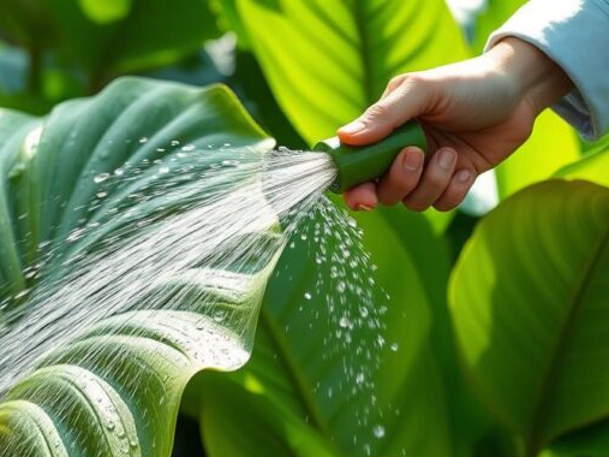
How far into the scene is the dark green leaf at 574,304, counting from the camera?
139.3 centimeters
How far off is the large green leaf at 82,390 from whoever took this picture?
116.2 centimeters
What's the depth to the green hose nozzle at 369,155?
121.4 centimeters
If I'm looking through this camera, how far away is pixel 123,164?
136.7 centimeters
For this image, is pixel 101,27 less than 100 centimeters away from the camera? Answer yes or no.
no
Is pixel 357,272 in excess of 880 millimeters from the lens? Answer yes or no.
yes
